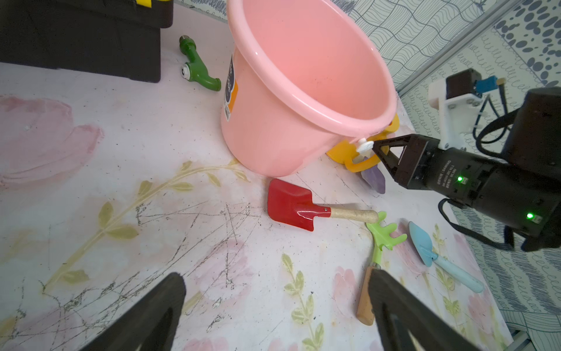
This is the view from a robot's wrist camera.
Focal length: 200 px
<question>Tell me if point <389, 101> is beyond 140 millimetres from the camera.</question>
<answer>Yes.</answer>
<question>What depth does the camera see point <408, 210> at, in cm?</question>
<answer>Approximately 47.1 centimetres.</answer>
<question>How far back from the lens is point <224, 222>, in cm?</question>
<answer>Approximately 27.3 centimetres.</answer>
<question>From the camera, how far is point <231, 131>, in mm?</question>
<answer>Approximately 267 millimetres.</answer>
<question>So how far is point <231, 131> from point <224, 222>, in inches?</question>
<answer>Approximately 4.6 inches.</answer>
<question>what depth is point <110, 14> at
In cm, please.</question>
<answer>Approximately 20.4 centimetres.</answer>
